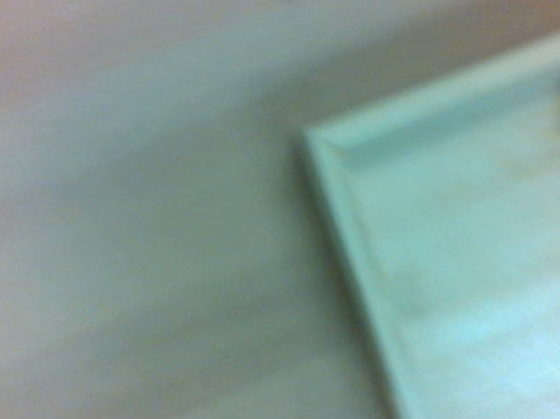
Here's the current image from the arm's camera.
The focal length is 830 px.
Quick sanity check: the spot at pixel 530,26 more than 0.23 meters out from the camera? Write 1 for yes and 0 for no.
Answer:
1
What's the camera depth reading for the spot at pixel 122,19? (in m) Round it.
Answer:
approx. 0.28 meters
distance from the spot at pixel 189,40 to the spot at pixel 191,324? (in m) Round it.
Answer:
approx. 0.10 meters
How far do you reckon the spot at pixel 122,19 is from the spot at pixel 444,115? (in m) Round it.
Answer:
approx. 0.11 meters
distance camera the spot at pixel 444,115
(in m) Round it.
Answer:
approx. 0.27 meters
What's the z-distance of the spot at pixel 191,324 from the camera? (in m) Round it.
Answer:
approx. 0.29 meters
